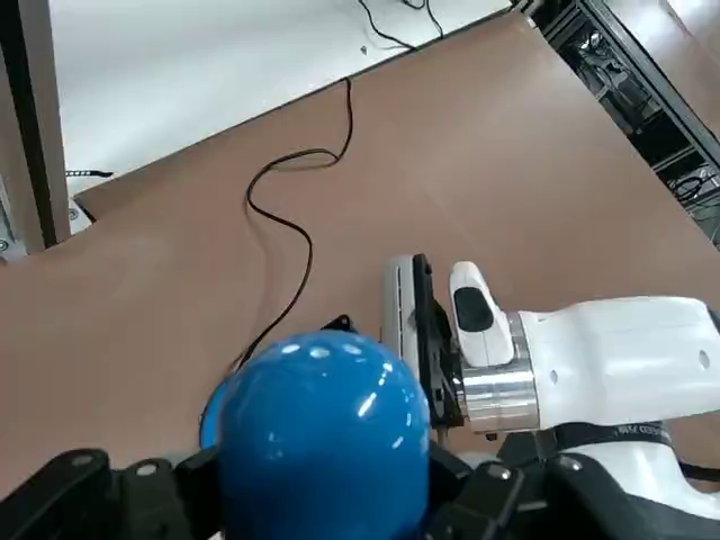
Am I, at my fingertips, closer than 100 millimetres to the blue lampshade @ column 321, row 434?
yes
